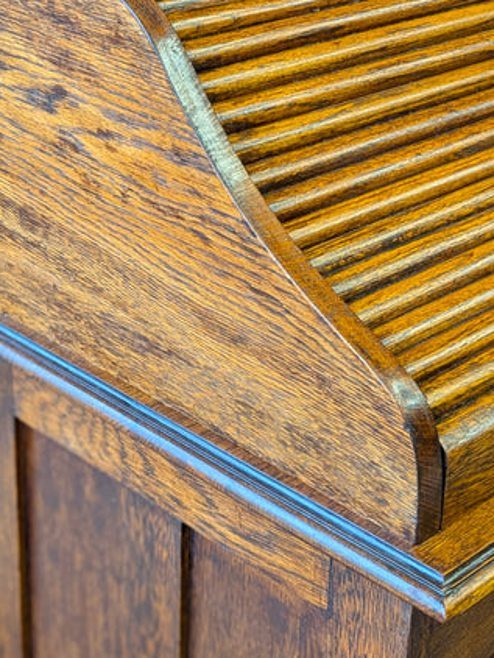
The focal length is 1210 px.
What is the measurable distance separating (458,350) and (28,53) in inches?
19.5

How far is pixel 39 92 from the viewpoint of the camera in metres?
1.16

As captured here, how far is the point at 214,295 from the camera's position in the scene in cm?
107

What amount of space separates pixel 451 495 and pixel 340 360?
15 centimetres

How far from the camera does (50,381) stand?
1274 millimetres

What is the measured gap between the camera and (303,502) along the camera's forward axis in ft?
3.52

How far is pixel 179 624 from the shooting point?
131cm

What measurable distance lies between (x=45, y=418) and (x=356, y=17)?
1.81 ft

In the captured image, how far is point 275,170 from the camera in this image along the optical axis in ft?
3.48

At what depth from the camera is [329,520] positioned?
3.45ft

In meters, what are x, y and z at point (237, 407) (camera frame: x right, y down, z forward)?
(-0.01, 0.07, 1.11)

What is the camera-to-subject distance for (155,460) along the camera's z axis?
4.06ft

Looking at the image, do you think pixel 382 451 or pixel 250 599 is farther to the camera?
pixel 250 599

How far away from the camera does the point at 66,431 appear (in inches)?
52.4

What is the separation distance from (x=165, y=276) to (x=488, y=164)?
35 cm

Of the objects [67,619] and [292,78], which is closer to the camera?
[292,78]

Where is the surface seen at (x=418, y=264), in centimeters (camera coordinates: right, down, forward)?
(16, -6, 110)

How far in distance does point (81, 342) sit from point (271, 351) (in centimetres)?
29

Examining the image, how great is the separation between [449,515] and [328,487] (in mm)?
107

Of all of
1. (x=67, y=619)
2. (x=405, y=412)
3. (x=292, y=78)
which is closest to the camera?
(x=405, y=412)

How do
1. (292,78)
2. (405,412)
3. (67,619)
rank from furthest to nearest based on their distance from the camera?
1. (67,619)
2. (292,78)
3. (405,412)

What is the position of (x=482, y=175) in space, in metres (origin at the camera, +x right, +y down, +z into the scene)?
(0.23, -0.15, 1.20)
